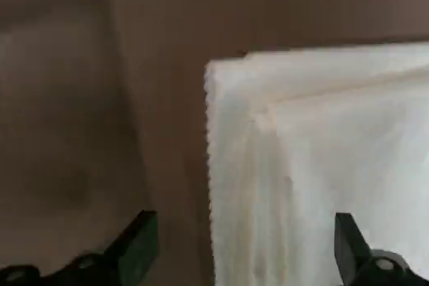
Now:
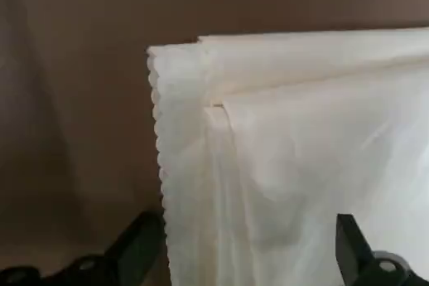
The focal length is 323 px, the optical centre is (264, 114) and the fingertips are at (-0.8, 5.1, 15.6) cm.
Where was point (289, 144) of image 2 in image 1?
[317, 146]
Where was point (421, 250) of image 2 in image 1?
[422, 240]
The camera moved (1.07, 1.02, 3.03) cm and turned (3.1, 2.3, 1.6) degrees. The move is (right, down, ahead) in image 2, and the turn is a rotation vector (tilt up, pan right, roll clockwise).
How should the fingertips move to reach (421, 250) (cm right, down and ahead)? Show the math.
In image 1: (422, 240)
Lens distortion: small
Without the rotation = (422, 240) rotated by (-3.1, -2.3, -1.6) degrees = (413, 254)
Shift in x = 413 − 421 = -8 px, too small to triangulate
Estimated depth ≈ 22.0 cm
Right of the camera ≈ 10.8 cm
Down from the camera ≈ 9.4 cm
From the fingertips = (right, down, depth) − fingertips = (10.8, 9.4, 22.0) − (-0.8, 5.1, 15.6) = (11.6, 4.3, 6.4) cm
Would closing now pinch that exact spot? no
